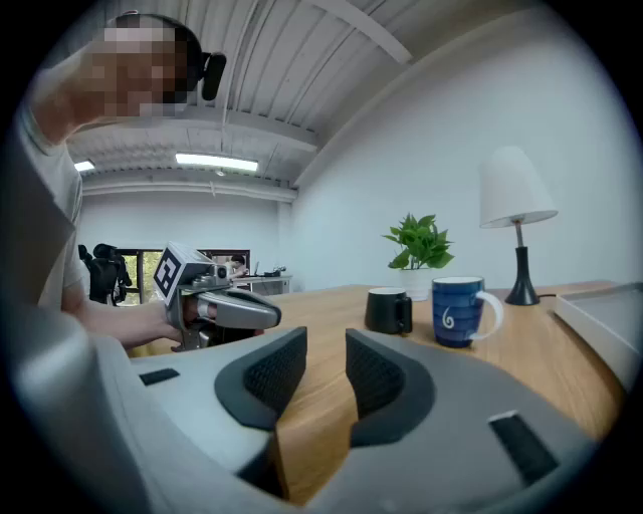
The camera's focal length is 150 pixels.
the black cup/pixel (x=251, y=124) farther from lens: pixel (x=251, y=124)
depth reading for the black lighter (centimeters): Not visible.
